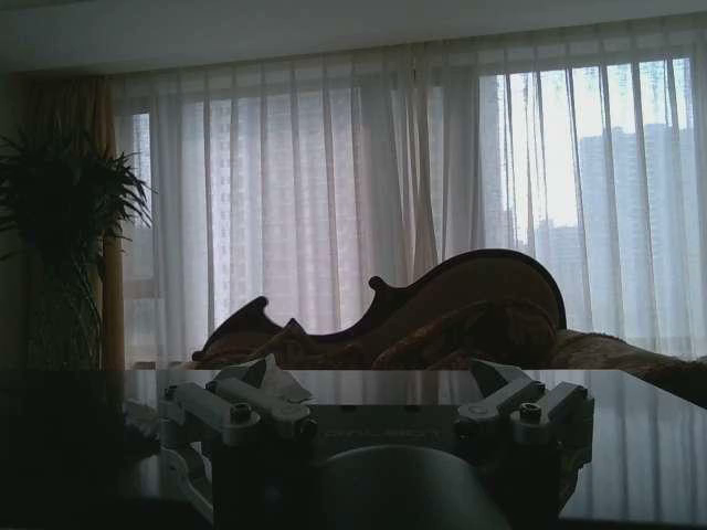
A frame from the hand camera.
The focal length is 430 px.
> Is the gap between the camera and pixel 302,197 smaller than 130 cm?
No
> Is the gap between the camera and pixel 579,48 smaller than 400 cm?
Yes
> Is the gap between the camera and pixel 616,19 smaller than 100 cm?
No
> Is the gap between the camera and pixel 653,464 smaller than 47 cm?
Yes
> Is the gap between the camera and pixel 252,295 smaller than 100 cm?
No
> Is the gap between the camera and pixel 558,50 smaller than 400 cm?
Yes
